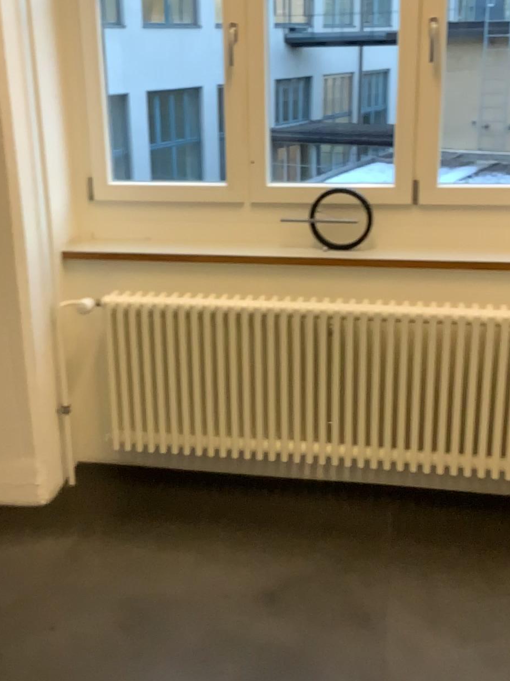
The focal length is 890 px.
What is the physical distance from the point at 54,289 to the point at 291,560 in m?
1.34

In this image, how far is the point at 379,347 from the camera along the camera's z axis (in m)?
3.09

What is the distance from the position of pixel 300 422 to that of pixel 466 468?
606 mm

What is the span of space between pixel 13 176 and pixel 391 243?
1335mm

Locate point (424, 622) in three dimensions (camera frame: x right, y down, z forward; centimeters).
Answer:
(49, 81, 261)

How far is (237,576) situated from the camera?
2.84 meters

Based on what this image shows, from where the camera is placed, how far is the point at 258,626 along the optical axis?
2.60m

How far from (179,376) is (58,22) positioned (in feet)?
4.40

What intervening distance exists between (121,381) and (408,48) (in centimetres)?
156

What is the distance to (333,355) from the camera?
3132 millimetres

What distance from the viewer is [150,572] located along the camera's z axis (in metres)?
2.87

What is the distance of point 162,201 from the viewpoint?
3389 mm

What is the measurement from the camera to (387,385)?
314cm

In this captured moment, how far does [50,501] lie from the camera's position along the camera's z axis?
3.29 metres

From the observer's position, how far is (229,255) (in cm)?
323

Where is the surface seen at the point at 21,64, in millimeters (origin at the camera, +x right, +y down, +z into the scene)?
(-778, -919, 2926)

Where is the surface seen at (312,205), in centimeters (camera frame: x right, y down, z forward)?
(21, -49, 325)
